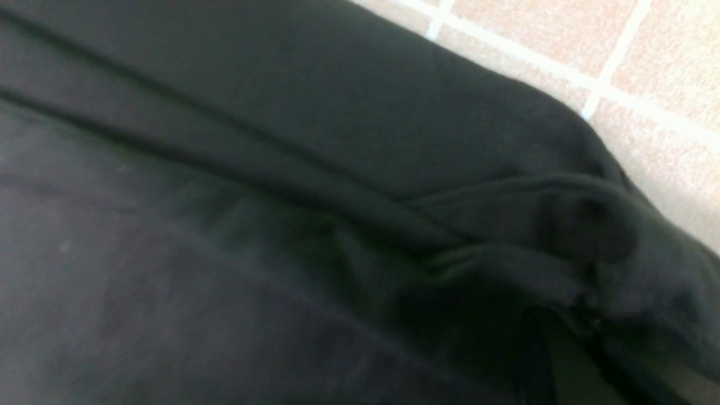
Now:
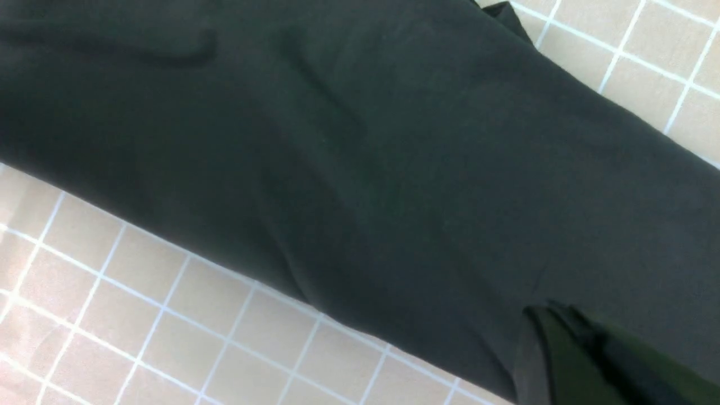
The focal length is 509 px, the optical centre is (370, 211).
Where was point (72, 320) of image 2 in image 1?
out of view
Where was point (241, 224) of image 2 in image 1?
out of view
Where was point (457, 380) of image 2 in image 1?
out of view
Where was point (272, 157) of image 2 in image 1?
out of view
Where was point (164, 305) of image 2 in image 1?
out of view
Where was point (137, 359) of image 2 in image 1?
out of view
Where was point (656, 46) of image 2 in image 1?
out of view
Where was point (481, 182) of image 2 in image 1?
out of view
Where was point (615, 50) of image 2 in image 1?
out of view
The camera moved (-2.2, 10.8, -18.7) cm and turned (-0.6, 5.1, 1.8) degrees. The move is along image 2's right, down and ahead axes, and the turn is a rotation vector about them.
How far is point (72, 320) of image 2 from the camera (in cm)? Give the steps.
Same point in image 1: out of view, so can't triangulate
Estimated depth ≈ 33.8 cm
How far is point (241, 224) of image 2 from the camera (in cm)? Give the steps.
Same point in image 1: out of view, so can't triangulate
Estimated depth ≈ 31.9 cm
